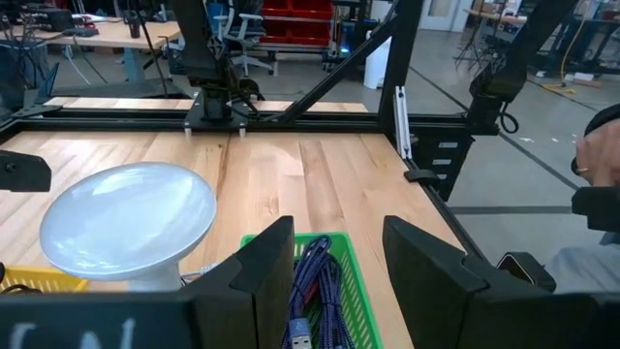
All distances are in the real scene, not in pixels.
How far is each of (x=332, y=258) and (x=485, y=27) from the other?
5.475m

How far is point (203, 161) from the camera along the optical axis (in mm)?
553

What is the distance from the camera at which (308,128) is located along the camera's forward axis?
2.235ft

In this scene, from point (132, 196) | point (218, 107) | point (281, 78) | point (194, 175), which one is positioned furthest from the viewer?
point (281, 78)

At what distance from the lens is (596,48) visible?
13.579 ft

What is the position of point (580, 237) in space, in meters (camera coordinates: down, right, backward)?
(0.341, 1.537, -1.778)

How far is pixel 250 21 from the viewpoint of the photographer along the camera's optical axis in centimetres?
361.8

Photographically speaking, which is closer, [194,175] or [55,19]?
[194,175]

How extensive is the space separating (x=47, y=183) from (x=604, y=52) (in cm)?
587.0

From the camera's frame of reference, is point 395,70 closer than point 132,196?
No

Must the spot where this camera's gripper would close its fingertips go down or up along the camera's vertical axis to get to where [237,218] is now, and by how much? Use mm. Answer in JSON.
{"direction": "down", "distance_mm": 38}

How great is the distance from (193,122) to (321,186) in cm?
30.2

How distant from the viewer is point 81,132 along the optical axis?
60.5cm

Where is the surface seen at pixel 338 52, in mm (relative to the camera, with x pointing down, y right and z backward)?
(-1522, 317, -3823)

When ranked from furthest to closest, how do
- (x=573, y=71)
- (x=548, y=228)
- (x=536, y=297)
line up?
1. (x=573, y=71)
2. (x=548, y=228)
3. (x=536, y=297)

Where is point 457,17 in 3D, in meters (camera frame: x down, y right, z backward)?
(-2.573, 2.342, -5.016)

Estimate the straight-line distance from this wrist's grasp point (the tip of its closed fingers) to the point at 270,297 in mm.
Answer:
45

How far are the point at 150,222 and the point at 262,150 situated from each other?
1.392 feet

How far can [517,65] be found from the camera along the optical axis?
628mm

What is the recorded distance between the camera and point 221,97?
623mm

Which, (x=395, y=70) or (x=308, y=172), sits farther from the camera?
(x=395, y=70)

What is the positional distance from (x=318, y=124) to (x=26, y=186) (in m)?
0.545

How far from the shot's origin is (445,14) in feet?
16.451

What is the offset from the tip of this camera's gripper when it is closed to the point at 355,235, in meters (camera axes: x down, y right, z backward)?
(0.059, 0.047, -0.317)

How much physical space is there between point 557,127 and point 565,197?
4.843ft

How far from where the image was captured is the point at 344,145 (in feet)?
2.108

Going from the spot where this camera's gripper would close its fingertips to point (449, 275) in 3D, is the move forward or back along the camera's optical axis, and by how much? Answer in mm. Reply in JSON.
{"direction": "back", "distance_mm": 44}
